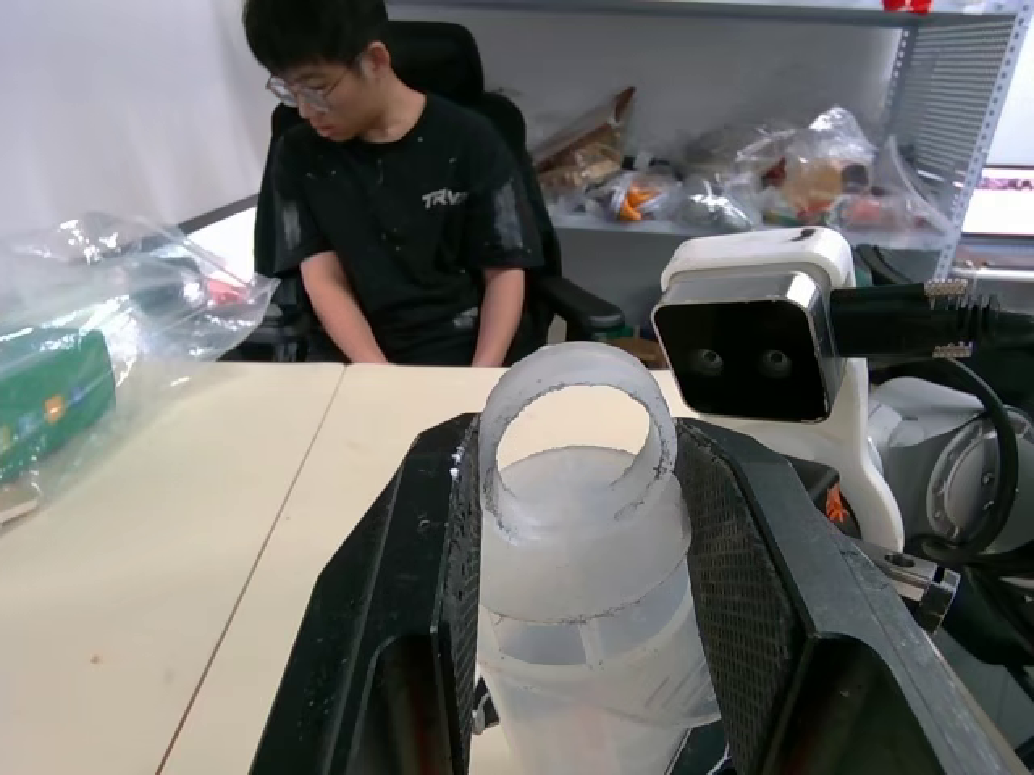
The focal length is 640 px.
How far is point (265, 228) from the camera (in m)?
1.129
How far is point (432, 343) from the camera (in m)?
1.077
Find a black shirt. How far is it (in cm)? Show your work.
Position in the image: (422, 210)
Edges: (278, 269), (528, 210)
Apparent size = sqrt((528 - 278)^2 + (269 - 210)^2) = 257 px
True size: about 43.4 cm
Distance from the camera = focal length * true size / apparent size = 640 * 43.4 / 257 = 108.1 cm
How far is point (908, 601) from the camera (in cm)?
14.4
